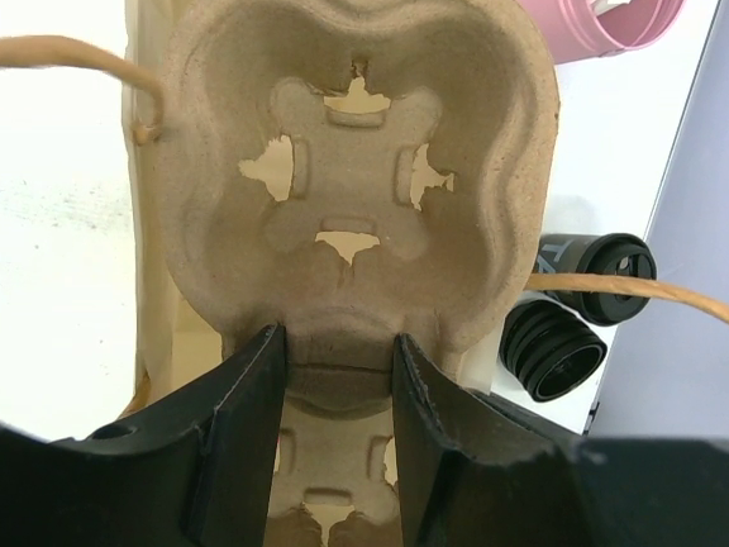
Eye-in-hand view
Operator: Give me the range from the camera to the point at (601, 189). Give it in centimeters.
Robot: Approx. 56.3 centimeters.
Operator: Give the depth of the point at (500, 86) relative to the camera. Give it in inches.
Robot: Approx. 5.0 inches.
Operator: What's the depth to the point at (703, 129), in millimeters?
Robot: Approx. 626 millimeters.
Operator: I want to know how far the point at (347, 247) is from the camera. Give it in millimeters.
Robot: Approx. 159 millimeters.
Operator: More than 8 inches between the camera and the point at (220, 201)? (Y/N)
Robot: N.
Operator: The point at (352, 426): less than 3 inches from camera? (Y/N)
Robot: N.
